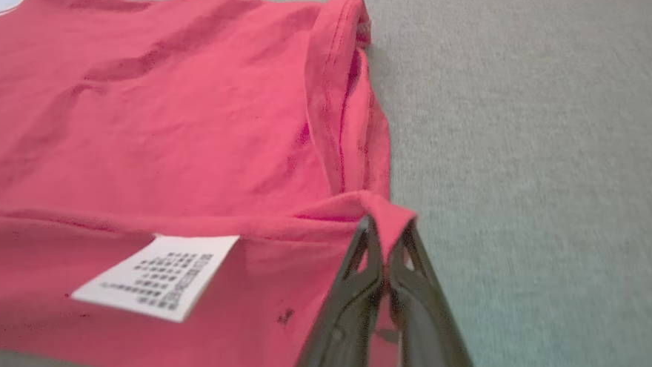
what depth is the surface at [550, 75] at ~0.215 m
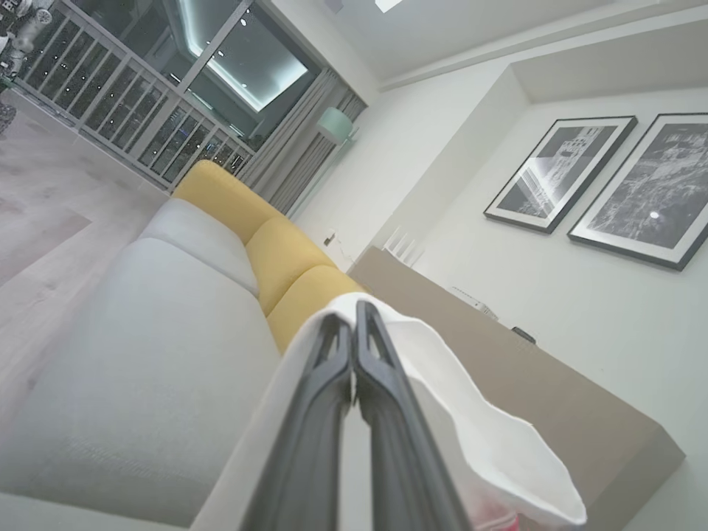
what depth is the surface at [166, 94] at ~3.482 m
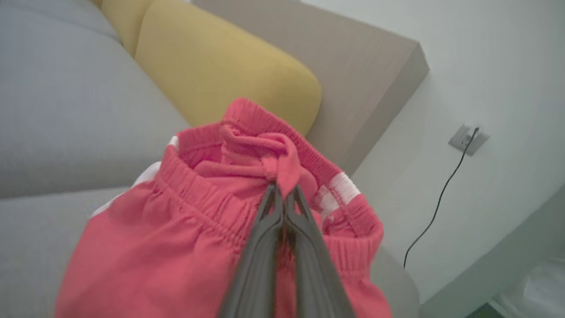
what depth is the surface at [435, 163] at ~0.821 m
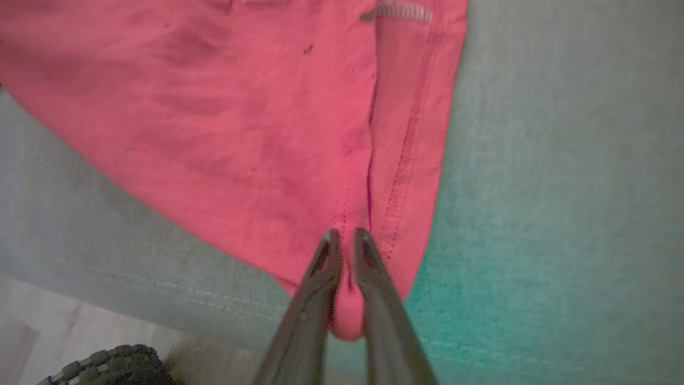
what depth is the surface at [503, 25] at ~0.148 m
